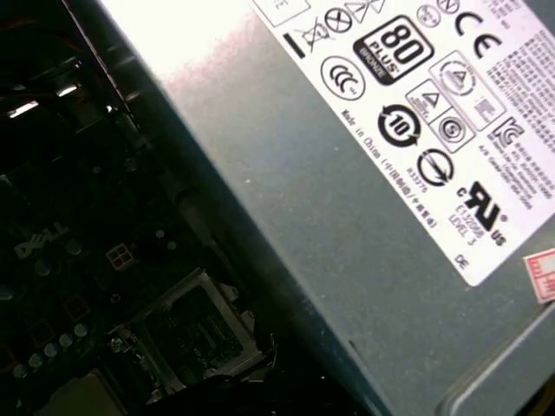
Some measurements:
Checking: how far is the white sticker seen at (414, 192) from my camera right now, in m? Depth: 0.050 m.
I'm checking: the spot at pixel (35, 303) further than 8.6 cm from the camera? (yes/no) yes
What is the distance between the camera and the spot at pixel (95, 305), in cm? The camera is 16.8 cm from the spot at pixel (95, 305).
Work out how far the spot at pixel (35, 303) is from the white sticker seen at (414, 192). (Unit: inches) Close to 7.3 in.
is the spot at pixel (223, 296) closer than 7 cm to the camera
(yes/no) no
